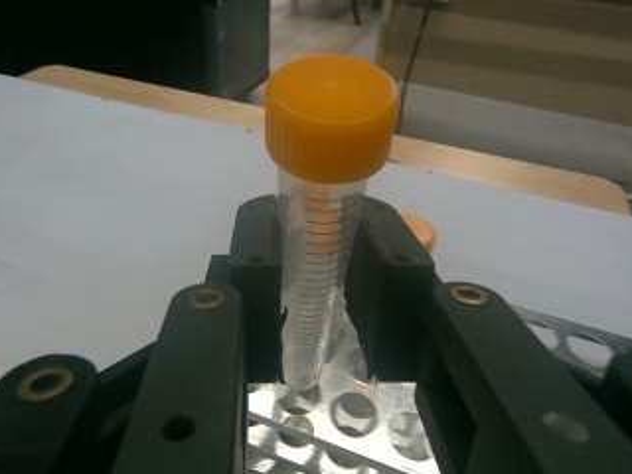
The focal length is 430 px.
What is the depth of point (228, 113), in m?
0.56
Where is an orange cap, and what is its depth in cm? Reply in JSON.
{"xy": [330, 93], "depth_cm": 6.1}
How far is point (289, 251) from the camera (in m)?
0.09
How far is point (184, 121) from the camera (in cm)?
50.0
